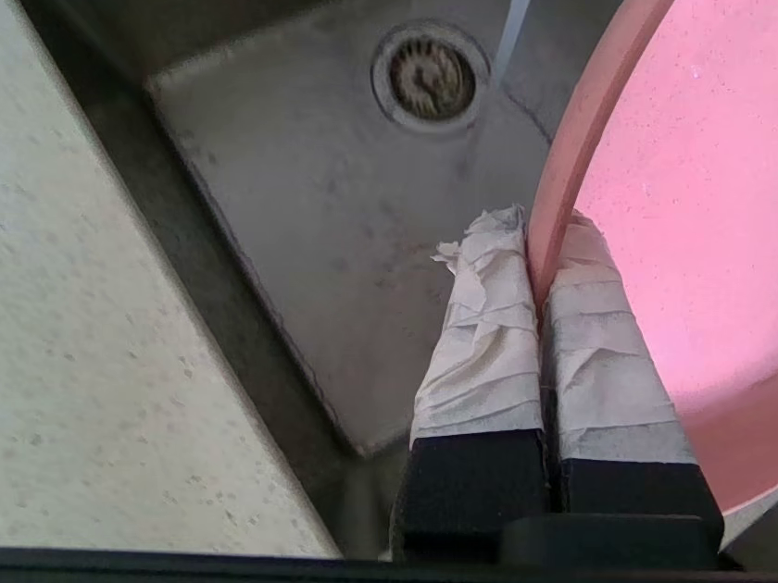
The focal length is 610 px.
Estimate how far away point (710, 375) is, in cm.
19.1
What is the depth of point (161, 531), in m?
0.274
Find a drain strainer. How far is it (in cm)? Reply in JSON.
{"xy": [432, 61], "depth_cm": 56.8}
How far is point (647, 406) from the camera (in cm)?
8.5
